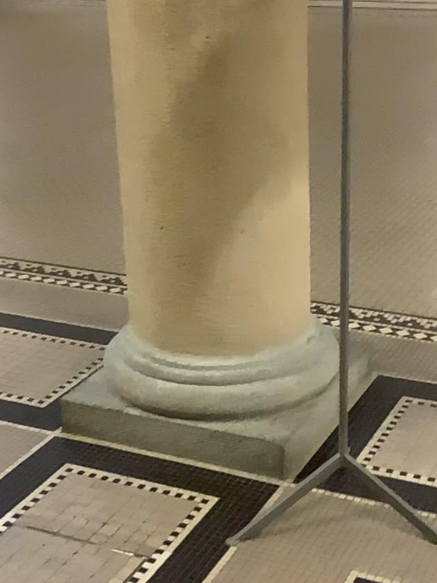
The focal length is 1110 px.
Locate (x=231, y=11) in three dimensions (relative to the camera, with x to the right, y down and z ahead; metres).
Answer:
(0.03, -0.70, 2.78)

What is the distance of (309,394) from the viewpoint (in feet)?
10.4

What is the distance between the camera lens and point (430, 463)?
10.0 feet

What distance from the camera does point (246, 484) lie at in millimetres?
2977

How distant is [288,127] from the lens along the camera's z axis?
297 cm

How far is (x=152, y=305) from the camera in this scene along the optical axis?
3150 millimetres

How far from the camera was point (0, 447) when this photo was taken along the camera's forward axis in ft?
10.6

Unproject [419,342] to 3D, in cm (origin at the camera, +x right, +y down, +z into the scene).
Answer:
(69, 17, 381)

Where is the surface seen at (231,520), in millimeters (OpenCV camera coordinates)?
(32, 576, 2811)

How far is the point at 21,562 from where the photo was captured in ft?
8.84

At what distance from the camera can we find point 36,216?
16.5ft

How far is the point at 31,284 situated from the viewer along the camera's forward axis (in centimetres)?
439
